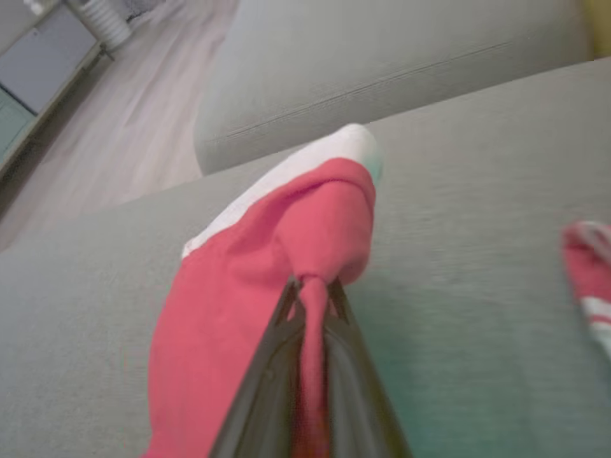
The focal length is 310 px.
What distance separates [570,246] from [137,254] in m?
0.34

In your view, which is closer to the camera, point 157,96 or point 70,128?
point 157,96

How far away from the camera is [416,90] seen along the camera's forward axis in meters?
0.39

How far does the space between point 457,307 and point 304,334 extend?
4.91 inches

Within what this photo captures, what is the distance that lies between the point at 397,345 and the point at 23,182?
8.209 feet

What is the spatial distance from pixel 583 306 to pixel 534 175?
0.09 meters

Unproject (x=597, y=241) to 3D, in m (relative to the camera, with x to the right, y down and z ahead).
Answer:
(0.129, 0.005, 0.133)

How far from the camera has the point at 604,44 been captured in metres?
0.35

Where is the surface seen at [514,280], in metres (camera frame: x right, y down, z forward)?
(0.112, 0.027, 0.163)

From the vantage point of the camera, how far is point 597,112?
0.21 meters

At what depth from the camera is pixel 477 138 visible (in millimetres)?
235

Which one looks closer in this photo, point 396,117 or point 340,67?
point 396,117

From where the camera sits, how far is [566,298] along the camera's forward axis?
14.9 centimetres

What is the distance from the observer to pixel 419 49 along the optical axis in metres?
0.38

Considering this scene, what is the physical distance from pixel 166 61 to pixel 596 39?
2193 millimetres

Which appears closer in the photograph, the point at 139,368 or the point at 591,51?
the point at 139,368

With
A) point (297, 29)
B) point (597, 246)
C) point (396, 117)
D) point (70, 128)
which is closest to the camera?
point (597, 246)

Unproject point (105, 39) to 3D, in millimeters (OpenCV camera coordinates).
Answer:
(-1666, -1576, 2685)

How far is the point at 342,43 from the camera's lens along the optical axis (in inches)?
17.30

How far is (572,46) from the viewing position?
351mm

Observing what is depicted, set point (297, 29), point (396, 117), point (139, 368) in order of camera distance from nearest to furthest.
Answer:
1. point (139, 368)
2. point (396, 117)
3. point (297, 29)

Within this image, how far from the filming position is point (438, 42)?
37.7cm

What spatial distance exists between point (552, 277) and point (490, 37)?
32.5cm
